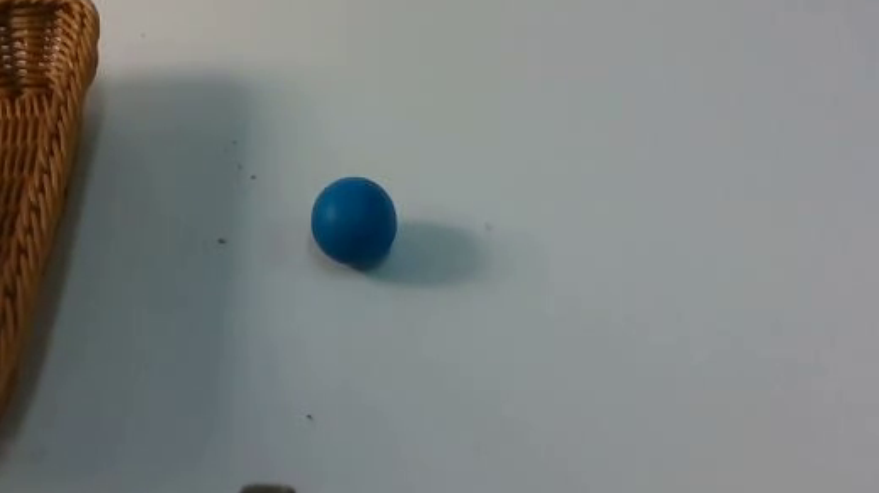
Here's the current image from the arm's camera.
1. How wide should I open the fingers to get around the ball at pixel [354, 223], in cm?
4.0 cm.
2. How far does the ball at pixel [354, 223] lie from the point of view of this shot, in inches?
18.3 in.
